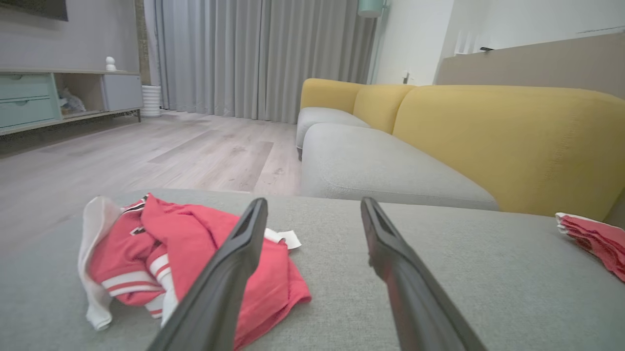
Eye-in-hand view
* **the surface at 102,32 or the yellow backrest seen at 512,142 in front:** The yellow backrest seen at 512,142.
* **the surface at 118,25 camera distance:** 2355 mm.
* **straight-line distance the surface at 489,68 to the yellow backrest seen at 512,142:** 789 mm.
* **range to the surface at 320,49:** 3270 mm.
* **the surface at 463,264 camera range:** 301 mm.
* **the surface at 489,68 camera range:** 1250 mm.
* **distance camera to the surface at 545,103:** 656 mm.
* **depth to the surface at 388,185:** 668 mm.
